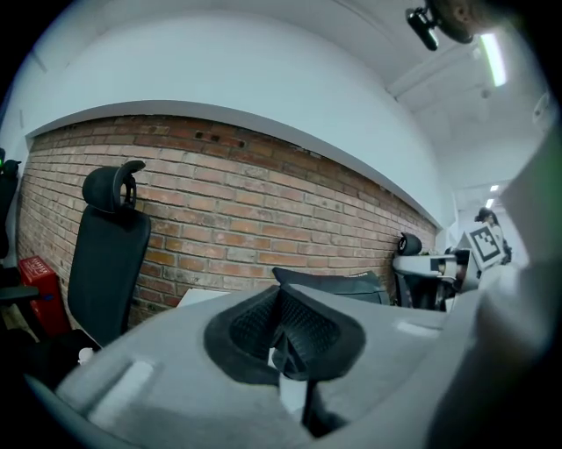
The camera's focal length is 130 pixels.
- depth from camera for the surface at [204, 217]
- Depth: 45.9 cm.
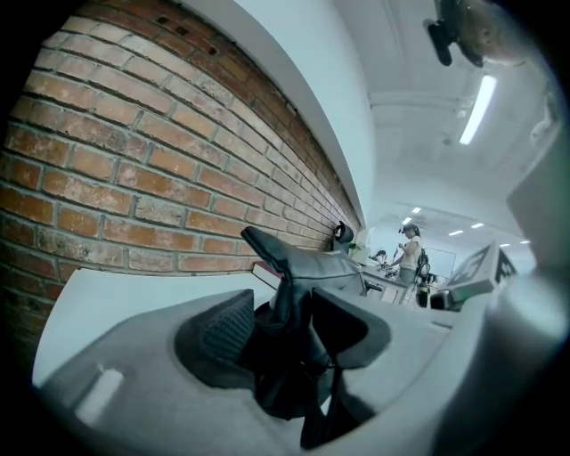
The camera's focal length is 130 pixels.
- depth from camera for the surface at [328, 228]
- Depth: 105.3 cm.
